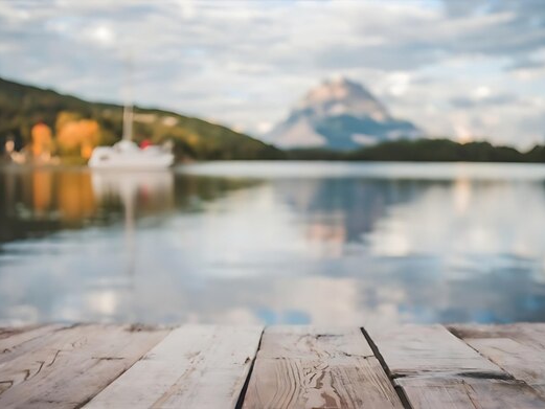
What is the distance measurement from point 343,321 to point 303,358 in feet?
17.2

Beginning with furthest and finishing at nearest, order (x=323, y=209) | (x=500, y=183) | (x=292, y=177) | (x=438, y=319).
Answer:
(x=292, y=177)
(x=500, y=183)
(x=323, y=209)
(x=438, y=319)

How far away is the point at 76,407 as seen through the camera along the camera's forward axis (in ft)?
5.47

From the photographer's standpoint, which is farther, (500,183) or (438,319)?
(500,183)

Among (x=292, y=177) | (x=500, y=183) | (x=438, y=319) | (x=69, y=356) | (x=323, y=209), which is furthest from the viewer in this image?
(x=292, y=177)

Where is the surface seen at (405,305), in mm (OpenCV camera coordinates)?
(1640, 1253, 8082)

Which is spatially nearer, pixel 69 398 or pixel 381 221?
pixel 69 398

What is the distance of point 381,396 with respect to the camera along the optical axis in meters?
1.74

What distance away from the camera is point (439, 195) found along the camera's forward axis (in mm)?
34666

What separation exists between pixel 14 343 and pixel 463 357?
1534 millimetres

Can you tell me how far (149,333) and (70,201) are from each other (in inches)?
1071

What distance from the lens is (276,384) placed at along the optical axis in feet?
6.02

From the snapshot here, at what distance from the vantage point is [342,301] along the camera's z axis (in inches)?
328

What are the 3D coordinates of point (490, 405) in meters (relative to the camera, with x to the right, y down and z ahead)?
(0.56, 0.52, 1.68)

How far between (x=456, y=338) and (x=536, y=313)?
244 inches

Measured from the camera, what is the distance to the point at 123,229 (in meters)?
17.4

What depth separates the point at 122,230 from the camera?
56.2ft

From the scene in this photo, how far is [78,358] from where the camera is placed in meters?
2.12

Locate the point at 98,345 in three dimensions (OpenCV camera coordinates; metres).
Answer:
(-0.60, 0.49, 2.27)

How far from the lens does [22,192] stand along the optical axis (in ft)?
111

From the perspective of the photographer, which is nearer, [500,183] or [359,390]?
[359,390]

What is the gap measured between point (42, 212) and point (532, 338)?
21.8 metres

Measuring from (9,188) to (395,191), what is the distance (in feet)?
72.5
